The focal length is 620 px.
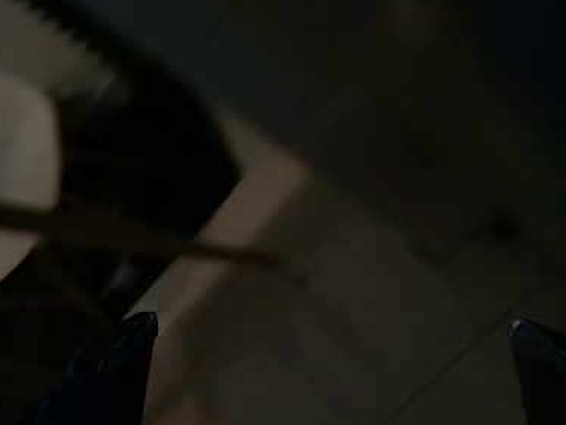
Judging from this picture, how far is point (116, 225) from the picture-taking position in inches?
36.92

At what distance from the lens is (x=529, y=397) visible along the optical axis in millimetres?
106

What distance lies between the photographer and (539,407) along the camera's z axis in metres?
0.101

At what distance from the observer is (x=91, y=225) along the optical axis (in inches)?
35.73

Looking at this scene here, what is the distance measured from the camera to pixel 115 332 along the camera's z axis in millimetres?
104
